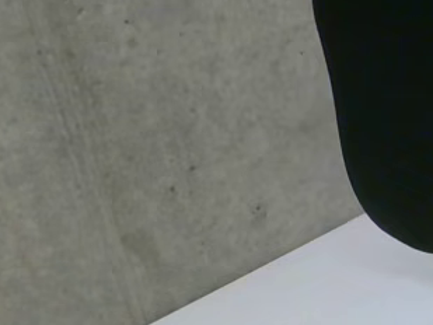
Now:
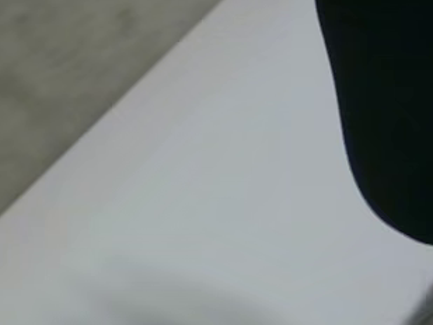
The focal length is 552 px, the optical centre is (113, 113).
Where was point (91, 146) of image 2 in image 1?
[192, 322]
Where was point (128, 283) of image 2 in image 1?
out of view
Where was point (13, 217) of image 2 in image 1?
out of view
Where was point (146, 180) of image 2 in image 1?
out of view
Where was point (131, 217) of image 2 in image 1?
out of view
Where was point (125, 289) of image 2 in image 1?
out of view
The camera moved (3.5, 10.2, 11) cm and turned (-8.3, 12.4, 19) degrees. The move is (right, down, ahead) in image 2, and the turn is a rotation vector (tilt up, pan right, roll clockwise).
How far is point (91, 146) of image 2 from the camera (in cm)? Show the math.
Same point in image 1: (192, 322)
Lens distortion: small
Corrected for the turn = (192, 322) rotated by (8.3, -12.4, -19) degrees = (120, 218)
Disparity in y = 218 - 146 = 72 px
Pixels from centre = 218 - 113 = 105 px
Depth = (focal length · move down - pixels from centre · move ahead) / disparity = (552 · 10.2 - 105 · 11) / 72 = (5630.4 - 1155) / 72 = 4475.4 / 72 = 62.2 cm
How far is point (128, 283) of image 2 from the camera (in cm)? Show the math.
Same point in image 1: out of view, so can't triangulate
Estimated depth ≈ 35.5 cm
